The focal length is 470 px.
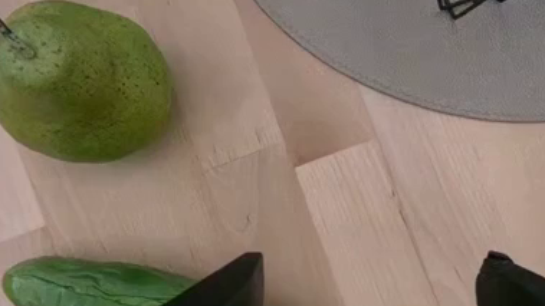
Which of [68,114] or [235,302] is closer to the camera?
[235,302]

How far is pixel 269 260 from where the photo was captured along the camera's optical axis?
25.2cm

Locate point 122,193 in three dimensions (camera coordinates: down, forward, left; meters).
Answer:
(0.023, 0.267, 0.081)

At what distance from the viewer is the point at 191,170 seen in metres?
0.262

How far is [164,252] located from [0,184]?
10.0 cm

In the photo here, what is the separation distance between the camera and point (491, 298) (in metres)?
0.090

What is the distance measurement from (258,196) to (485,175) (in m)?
0.122

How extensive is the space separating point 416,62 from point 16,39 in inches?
7.07

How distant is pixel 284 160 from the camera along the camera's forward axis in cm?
25.5

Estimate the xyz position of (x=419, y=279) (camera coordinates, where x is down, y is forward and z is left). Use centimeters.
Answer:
(6.8, 24.0, -7.9)

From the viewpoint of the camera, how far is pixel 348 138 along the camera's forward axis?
9.87 inches

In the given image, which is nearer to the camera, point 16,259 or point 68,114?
point 68,114

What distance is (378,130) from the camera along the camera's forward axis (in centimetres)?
24.9

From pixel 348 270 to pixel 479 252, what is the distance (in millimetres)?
71

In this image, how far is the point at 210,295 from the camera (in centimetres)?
8.0

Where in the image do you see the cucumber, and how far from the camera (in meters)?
(114, 302), 0.217 meters

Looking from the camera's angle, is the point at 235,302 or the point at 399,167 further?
the point at 399,167

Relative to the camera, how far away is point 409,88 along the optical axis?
247 mm
